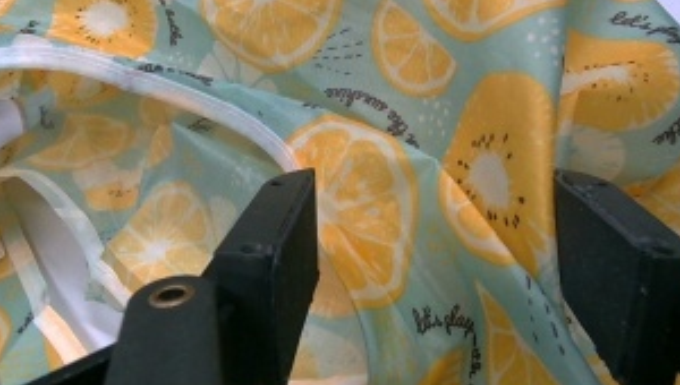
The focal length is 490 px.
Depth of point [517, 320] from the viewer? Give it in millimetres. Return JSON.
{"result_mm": 96}
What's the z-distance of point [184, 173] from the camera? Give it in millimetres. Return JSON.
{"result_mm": 175}
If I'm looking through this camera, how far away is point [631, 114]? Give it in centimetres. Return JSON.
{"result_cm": 12.4}
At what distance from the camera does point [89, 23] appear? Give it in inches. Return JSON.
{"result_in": 7.6}
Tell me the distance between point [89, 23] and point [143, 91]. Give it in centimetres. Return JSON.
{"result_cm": 5.1}
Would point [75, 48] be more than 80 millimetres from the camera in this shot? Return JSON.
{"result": true}
